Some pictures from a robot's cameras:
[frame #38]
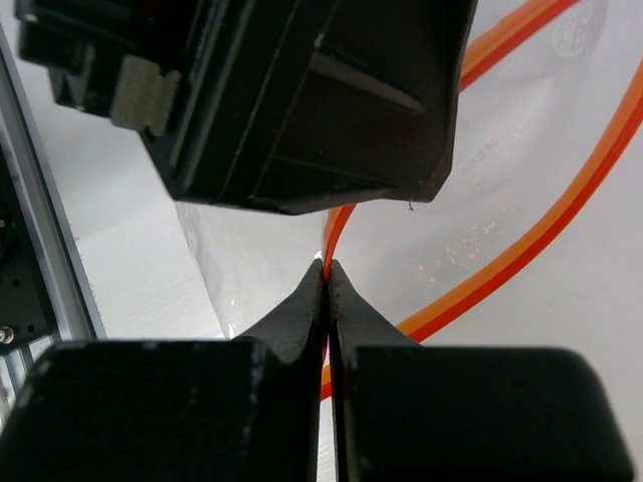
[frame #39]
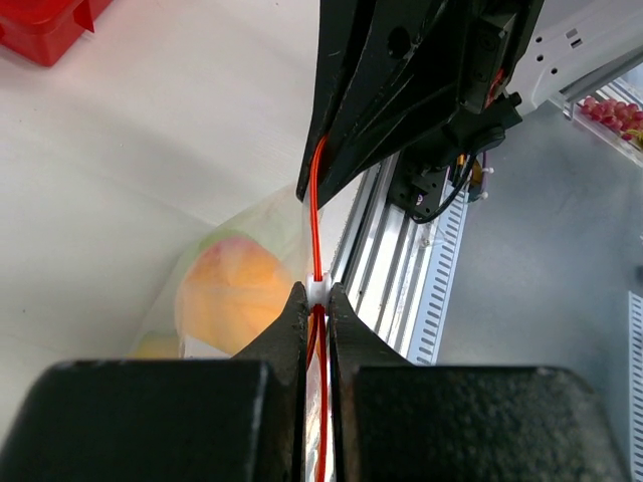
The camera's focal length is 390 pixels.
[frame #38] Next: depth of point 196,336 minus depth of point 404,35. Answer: 0.218 m
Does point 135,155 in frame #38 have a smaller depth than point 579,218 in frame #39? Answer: yes
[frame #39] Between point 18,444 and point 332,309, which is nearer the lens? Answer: point 18,444
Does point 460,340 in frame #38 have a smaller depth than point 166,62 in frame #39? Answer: yes
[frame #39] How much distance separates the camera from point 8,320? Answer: 0.308 m
